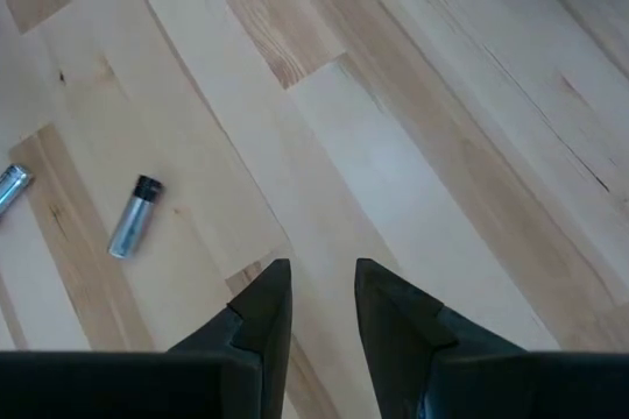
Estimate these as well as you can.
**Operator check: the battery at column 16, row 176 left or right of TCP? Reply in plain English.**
left

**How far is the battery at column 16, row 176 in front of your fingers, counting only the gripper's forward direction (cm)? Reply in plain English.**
About 13.9 centimetres.

